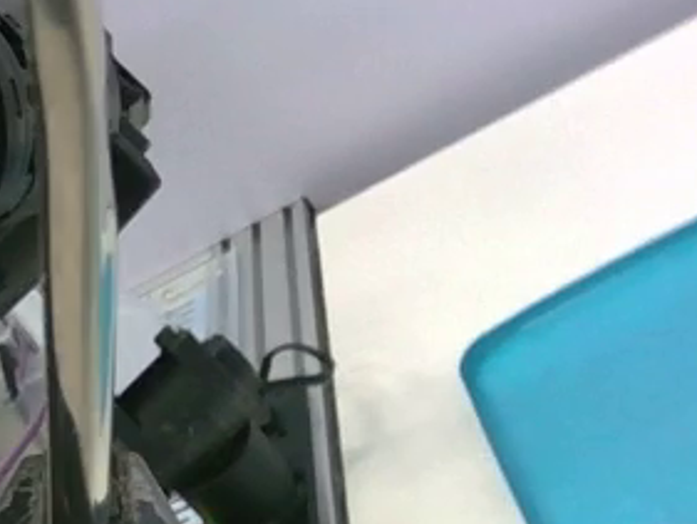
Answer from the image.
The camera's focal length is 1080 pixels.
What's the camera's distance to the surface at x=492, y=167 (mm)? The z-distance from the camera to the surface at x=492, y=167 is 795 mm.
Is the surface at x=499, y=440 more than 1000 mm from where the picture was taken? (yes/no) no
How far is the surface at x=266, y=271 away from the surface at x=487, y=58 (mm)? The estimated distance from the surface at x=487, y=58 to the surface at x=266, y=271 is 225 mm.
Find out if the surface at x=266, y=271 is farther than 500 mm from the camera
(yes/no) yes
